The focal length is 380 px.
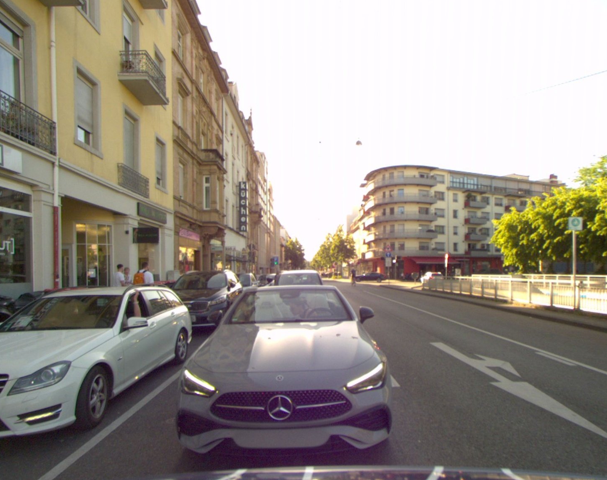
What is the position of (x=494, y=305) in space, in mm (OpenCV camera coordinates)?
(8241, 2869, 16178)

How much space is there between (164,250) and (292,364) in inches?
641

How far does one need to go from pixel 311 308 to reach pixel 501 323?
9082 mm

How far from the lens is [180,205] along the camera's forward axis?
20415mm

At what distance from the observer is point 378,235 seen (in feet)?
205

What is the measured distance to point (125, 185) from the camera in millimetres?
14472

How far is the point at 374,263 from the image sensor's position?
70.1 m

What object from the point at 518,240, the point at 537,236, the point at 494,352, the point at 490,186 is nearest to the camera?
the point at 494,352

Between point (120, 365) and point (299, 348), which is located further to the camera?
point (120, 365)

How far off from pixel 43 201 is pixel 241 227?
28953 millimetres

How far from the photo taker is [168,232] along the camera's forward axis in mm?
18626

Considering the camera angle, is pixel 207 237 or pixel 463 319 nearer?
pixel 463 319

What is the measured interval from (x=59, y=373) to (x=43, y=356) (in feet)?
1.46

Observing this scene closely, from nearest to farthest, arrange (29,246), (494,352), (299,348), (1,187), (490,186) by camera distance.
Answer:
(299,348), (494,352), (1,187), (29,246), (490,186)

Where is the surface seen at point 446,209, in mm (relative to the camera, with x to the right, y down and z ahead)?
(23937, -4795, 64192)

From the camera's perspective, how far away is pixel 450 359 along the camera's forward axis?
6844mm

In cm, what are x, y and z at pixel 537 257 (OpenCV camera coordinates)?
(1887, 148, 3057)

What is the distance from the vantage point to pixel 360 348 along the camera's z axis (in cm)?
371

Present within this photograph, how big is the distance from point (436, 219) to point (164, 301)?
59931mm

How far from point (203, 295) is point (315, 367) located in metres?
7.64

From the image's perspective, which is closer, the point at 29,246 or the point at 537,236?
the point at 29,246

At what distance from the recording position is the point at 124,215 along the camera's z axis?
14273 millimetres

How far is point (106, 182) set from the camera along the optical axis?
1312 centimetres
